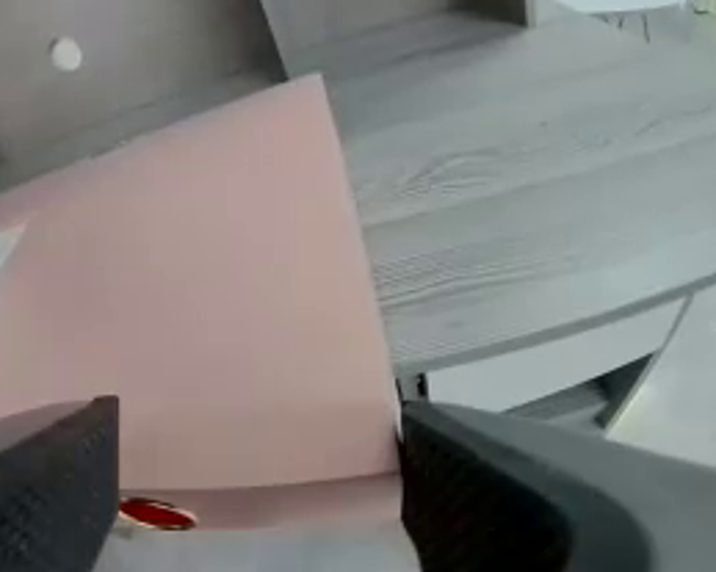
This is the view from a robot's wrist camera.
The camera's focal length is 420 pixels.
Query: What distance is there between point <236, 75> and point <623, 42>? Use millimetres. Number only.
Result: 430
Query: Which has the larger depth value, point <443, 208> or point <236, 75>?
Result: point <236, 75>
Query: Find the difference in distance from the camera, point <106, 81> versus point <498, 335>. Use millimetres. Number only.
Result: 276
Query: Tell me: point <103, 59> or point <537, 139>, which is nearer the camera?
Result: point <537, 139>
Query: the depth at point <623, 42>? Use millimetres. Number only.
Result: 318
